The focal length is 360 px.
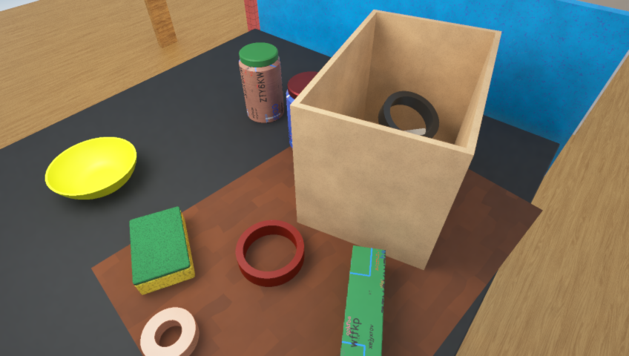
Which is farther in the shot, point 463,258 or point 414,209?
point 463,258

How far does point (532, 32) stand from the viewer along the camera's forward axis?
0.640 meters

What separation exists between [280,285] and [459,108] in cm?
43.3

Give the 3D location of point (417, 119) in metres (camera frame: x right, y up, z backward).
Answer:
(0.198, 0.112, -0.687)

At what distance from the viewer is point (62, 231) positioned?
0.552 metres

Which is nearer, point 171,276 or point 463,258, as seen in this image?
point 171,276

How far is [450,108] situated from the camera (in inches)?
25.28

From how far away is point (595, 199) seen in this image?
1.822 m

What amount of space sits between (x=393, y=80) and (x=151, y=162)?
0.469 m

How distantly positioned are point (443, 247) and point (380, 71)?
32.9cm

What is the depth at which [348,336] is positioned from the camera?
40.1 cm

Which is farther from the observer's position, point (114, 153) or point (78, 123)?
point (78, 123)

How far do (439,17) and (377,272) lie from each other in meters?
0.554

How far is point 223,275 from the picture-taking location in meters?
0.499

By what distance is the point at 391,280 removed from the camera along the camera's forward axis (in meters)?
0.493

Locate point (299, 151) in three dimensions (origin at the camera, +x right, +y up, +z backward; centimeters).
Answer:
(-1.9, 3.3, -44.9)

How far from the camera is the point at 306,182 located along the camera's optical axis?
485 mm

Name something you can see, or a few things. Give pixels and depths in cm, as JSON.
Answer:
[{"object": "sponge", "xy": [160, 251], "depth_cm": 48.8}, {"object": "bowl", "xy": [92, 168], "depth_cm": 63.8}, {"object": "jar", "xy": [262, 81], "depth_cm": 66.2}]
